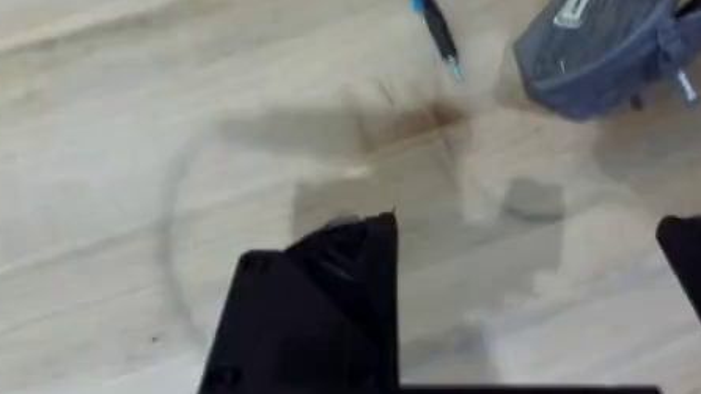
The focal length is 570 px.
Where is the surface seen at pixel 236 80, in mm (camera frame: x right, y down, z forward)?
(-77, -80, 400)

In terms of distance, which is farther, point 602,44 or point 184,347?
point 184,347

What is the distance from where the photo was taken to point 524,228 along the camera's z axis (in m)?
0.408

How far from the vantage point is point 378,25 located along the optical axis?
15.75 inches

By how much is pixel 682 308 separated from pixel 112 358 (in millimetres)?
411

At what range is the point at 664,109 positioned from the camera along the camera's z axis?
16.01 inches

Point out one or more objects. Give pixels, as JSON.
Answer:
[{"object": "pencil pouch", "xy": [687, 0]}]

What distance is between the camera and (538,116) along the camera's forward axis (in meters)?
0.405

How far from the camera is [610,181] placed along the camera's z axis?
0.408 m

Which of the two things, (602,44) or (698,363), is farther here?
(698,363)

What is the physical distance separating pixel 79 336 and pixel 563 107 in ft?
1.192

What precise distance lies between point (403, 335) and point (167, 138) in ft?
0.699

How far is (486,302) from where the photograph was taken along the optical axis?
0.410 m

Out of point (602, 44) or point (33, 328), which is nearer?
point (602, 44)

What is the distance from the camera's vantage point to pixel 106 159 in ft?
1.313

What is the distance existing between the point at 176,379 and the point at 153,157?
15.3 cm

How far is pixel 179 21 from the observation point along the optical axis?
15.64 inches

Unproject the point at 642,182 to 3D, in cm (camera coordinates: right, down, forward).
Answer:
(21.7, -1.0, 40.9)
